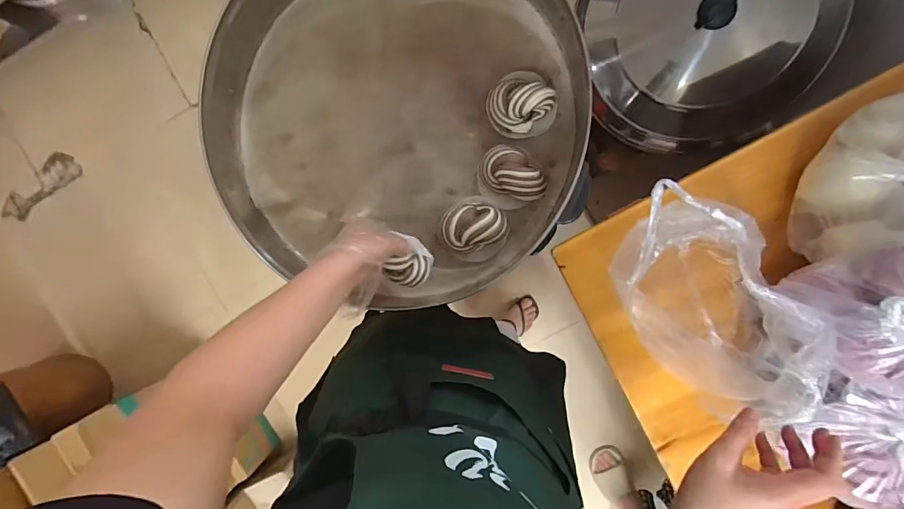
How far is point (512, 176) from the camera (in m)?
0.584
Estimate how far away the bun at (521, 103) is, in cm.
59.3
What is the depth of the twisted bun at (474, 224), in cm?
60.9
